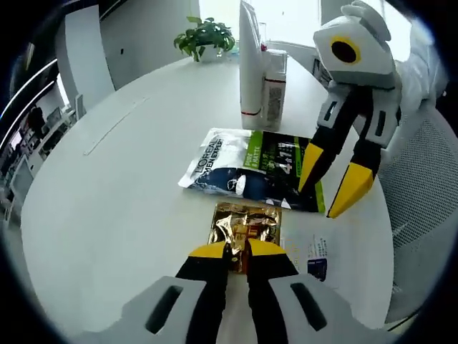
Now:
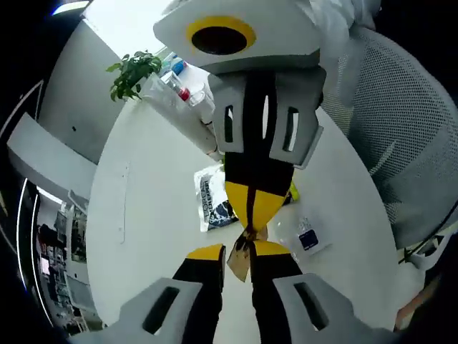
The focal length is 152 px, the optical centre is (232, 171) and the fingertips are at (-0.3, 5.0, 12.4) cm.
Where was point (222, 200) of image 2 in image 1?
[228, 164]
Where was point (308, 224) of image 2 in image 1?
[324, 251]
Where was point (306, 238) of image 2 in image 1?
[315, 266]
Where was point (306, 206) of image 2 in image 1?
[328, 226]
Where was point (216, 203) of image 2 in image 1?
[219, 164]
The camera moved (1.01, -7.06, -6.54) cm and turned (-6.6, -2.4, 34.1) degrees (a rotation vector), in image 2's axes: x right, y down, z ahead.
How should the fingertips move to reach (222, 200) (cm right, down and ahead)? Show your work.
Match in image 1: (228, 164)
Lens distortion: small
With the camera's turn undone = (228, 164) rotated by (6.6, 2.4, -34.1) degrees = (226, 149)
Disparity in y = 149 - 200 = -51 px
Pixels from centre = 149 - 171 = -22 px
Depth = (focal length * move down - pixels from centre * move ahead) / disparity = (152 * (-7.06) - (-22) * (-6.54)) / (-51) = (-1073.12 - 143.88) / (-51) = -1217 / (-51) = 23.9 cm
Right of the camera = (x - centre x) * depth / focal length = (222 - 232) * 23.9 / 152 = -1.6 cm
Down from the camera = (y - centre y) * depth / focal length = (200 - 171) * 23.9 / 152 = 4.6 cm
Offset = (right, down, depth) - fingertips = (-1.6, 4.6, 23.9) - (-0.3, 5.0, 12.4) = (-1.3, -0.4, 11.5) cm
Would the fingertips close on that exact spot? no
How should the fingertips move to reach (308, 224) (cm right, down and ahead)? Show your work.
Match in image 1: (324, 251)
Lens distortion: too large to triangulate
Depth ~ 17.5 cm
Right of the camera ~ 10.2 cm
Down from the camera ~ 7.0 cm
Offset = (right, down, depth) - fingertips = (10.2, 7.0, 17.5) - (-0.3, 5.0, 12.4) = (10.5, 2.0, 5.1) cm
Would the fingertips close on that exact spot? no
